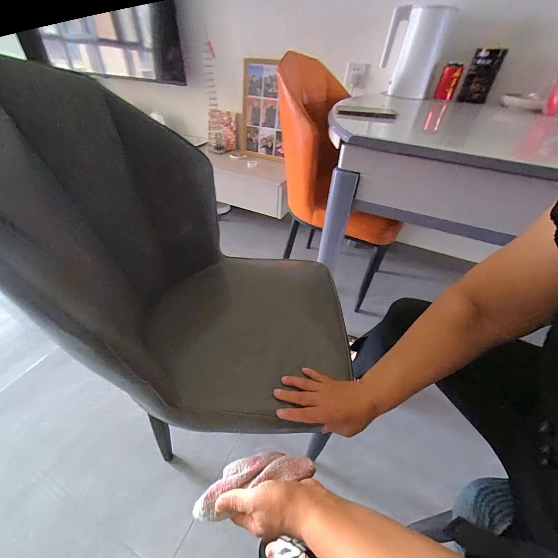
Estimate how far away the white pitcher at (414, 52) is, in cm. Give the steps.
Opposite edges: (428, 4), (402, 98)
Actual span ≈ 35.9 cm
Span in pixels = sqrt((428 - 402)^2 + (98 - 4)^2) = 98 px
Focal length ≈ 260 px
Depth = focal length * actual span / span in pixels = 260 * 35.9 / 98 = 95.2 cm
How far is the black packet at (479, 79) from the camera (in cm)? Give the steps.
Opposite edges: (493, 47), (468, 103)
Actual span ≈ 22.6 cm
Span in pixels = sqrt((493 - 468)^2 + (103 - 47)^2) = 61 px
Depth = focal length * actual span / span in pixels = 260 * 22.6 / 61 = 96.3 cm
